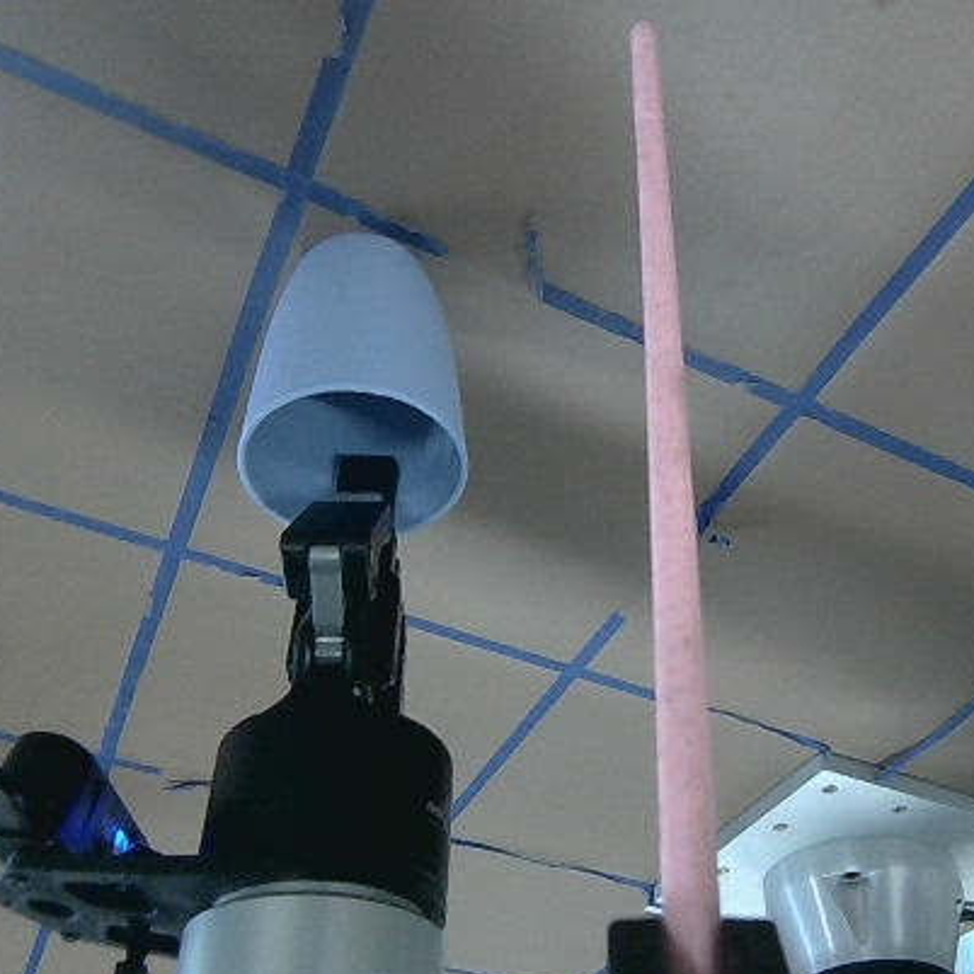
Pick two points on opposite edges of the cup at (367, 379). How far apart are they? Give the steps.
Actual span ~ 7.4 cm
Endpoints: (254, 373), (457, 385)
Span in pixels = sqrt((457 - 254)**2 + (385 - 373)**2) = 203 px
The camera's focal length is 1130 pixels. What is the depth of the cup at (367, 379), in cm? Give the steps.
Distance from the camera = focal length * actual span / span in pixels = 1130 * 7.4 / 203 = 41.2 cm
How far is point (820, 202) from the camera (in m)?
0.448
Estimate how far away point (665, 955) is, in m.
0.145
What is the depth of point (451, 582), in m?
0.625
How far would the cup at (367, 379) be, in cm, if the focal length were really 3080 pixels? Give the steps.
Distance from the camera = focal length * actual span / span in pixels = 3080 * 7.4 / 203 = 112.3 cm
